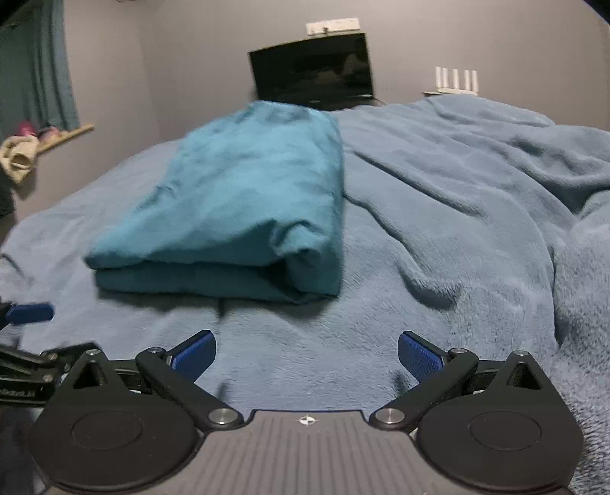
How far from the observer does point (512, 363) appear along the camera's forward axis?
2.84 inches

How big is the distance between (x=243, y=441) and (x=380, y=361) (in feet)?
0.514

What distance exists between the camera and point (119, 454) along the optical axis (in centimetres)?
3.8

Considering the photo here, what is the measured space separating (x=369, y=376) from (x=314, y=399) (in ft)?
0.132

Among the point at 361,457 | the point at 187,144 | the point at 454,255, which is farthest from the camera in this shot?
the point at 187,144

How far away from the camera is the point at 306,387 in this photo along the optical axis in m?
0.183

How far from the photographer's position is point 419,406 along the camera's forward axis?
0.199 feet

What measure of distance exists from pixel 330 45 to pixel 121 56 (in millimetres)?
1740

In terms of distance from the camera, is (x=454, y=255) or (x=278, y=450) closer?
(x=278, y=450)

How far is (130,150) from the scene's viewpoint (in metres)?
1.859

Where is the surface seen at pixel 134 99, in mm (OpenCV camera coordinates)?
(-1443, -1398, 1760)

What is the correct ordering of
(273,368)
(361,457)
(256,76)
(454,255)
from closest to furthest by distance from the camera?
(361,457) → (273,368) → (454,255) → (256,76)

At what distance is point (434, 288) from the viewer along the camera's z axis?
217 mm

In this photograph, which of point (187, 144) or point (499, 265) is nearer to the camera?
point (499, 265)

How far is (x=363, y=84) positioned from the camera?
4.905 feet

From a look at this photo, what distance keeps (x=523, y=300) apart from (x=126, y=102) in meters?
2.618

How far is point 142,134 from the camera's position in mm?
1943

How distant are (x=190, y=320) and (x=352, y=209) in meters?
0.229

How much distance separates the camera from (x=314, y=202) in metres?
0.235

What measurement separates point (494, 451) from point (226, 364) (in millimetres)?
196

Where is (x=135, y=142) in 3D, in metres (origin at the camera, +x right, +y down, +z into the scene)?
(-1.412, -1.018, 1.886)

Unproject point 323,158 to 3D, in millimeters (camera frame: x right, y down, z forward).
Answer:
(19, -123, 310)

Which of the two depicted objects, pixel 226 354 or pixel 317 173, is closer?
pixel 226 354
